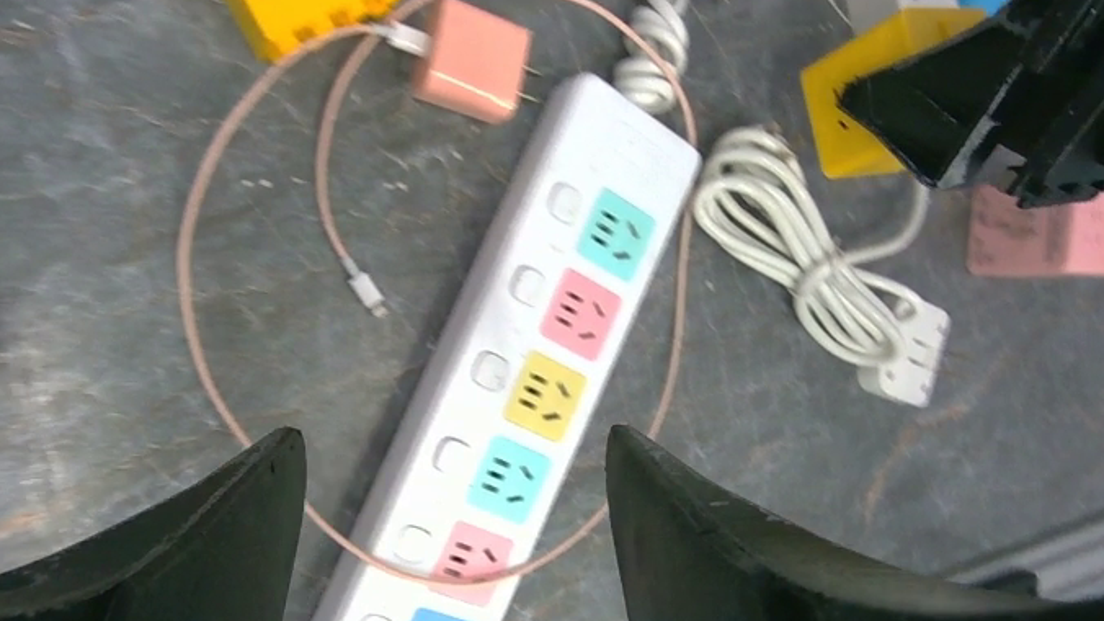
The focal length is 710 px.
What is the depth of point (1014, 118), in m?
0.269
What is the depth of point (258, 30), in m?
0.269
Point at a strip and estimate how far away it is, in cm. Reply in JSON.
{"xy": [451, 445], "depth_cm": 31.1}
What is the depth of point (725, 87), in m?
0.389
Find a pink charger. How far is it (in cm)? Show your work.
Location: (471, 58)
Opposite edges: (456, 111), (488, 11)
Size in pixels = sqrt((488 - 456)^2 + (111 - 11)^2) = 105 px
Actual size ≈ 4.4 cm
Depth = focal length * actual size / size in pixels = 710 * 4.4 / 105 = 29.8 cm
